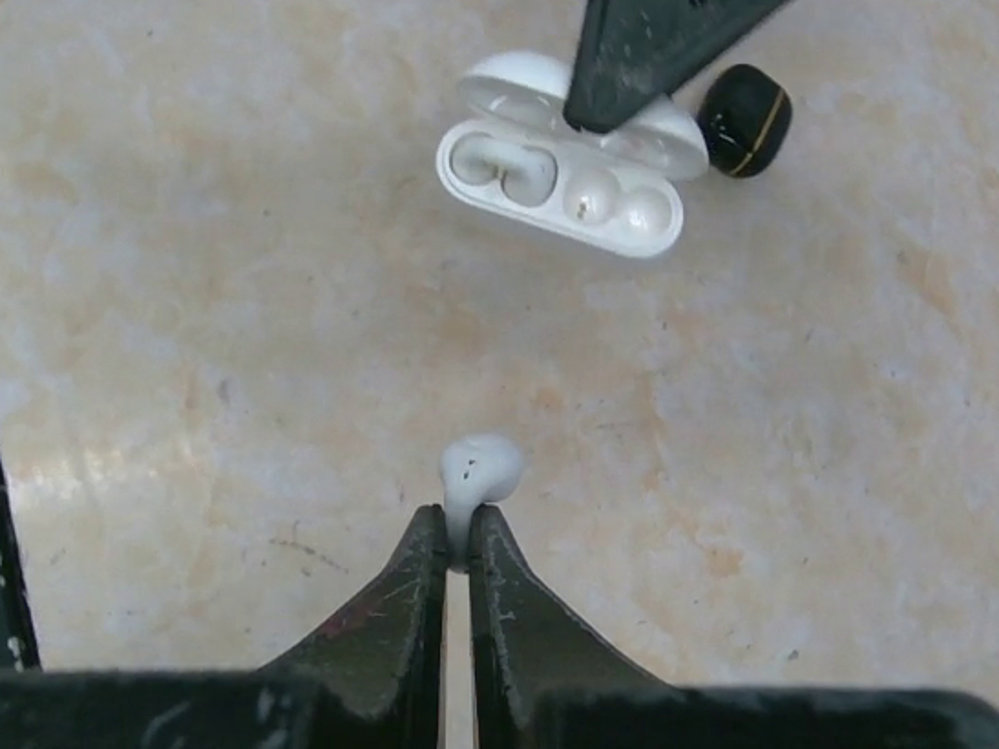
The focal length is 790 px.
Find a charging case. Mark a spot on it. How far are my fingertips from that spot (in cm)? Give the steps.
Where the fingertips would meet: at (463, 529), depth ≈ 14.9 cm
Charging case: at (610, 205), depth ≈ 20.3 cm
Ahead = object depth - fingertip depth = 20.3 - 14.9 = 5.4 cm
Right of the fingertips ≈ 3.6 cm
Down from the fingertips ≈ -7.6 cm
Distance = √(ahead² + right² + down²) = √(5.4² + 3.6² + (-7.6)²) = 10.0 cm
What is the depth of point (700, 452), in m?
0.368
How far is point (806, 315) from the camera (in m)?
0.401
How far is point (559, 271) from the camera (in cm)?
35.5
